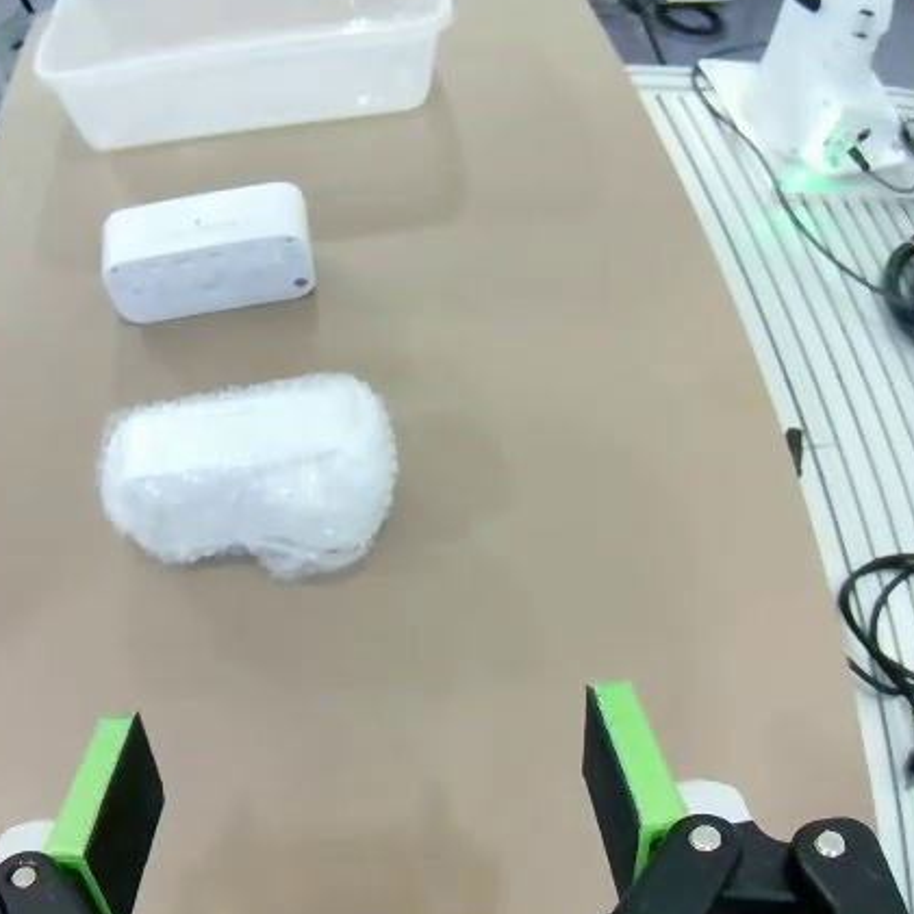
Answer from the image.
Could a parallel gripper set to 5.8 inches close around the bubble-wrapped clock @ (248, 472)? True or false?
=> true
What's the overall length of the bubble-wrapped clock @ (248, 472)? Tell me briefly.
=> Approximately 6.1 inches.
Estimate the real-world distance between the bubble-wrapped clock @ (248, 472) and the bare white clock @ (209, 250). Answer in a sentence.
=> They're about 6.6 inches apart.
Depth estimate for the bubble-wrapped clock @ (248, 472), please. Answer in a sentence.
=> It's about 15.3 inches away.
